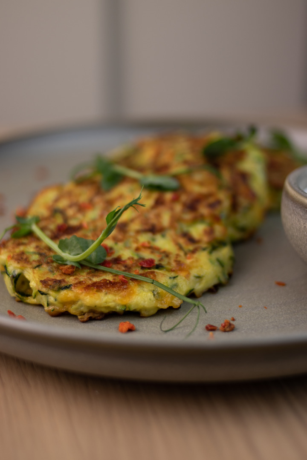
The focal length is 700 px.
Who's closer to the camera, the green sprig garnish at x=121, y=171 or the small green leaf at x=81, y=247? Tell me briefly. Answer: the small green leaf
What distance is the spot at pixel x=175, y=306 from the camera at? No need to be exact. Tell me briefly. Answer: Estimated at 251 mm.
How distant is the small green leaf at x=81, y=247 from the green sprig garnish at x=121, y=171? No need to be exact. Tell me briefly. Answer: About 79 mm.
